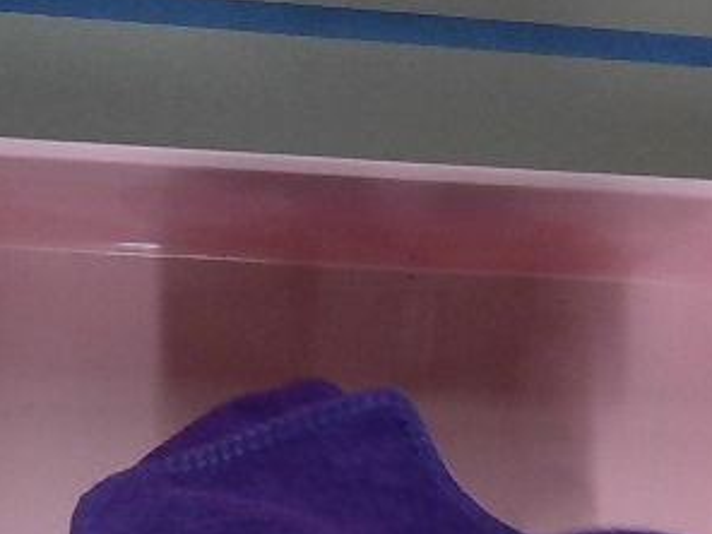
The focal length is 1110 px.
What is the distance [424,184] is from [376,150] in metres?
0.10

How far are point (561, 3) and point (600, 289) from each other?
3.78 inches

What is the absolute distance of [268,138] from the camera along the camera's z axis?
361mm

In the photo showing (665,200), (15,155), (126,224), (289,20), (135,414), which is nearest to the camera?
(15,155)

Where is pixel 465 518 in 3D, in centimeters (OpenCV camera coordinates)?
(2.4, 5.5, 24.2)

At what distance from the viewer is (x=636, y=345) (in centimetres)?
36.4

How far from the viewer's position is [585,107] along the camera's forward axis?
37.6 cm

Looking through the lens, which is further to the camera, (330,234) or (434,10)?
(434,10)

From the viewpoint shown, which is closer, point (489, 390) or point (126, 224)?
point (126, 224)

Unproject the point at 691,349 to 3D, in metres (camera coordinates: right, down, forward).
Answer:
(0.109, 0.027, 0.366)

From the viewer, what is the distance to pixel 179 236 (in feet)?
1.09

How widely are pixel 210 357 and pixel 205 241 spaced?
0.04 m

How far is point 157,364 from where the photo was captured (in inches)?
13.53

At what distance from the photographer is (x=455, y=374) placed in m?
0.36

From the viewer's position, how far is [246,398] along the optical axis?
335 mm

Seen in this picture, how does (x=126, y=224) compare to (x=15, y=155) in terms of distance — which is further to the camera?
(x=126, y=224)

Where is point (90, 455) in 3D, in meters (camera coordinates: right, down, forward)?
(-0.082, 0.059, 0.338)

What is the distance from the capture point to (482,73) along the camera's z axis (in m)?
0.37

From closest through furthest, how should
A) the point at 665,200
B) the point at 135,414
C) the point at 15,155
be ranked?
the point at 15,155 < the point at 665,200 < the point at 135,414

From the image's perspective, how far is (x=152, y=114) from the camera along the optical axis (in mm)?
357

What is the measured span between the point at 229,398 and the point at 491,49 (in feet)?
0.47

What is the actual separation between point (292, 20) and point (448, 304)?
0.10 meters

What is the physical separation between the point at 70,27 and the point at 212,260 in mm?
87
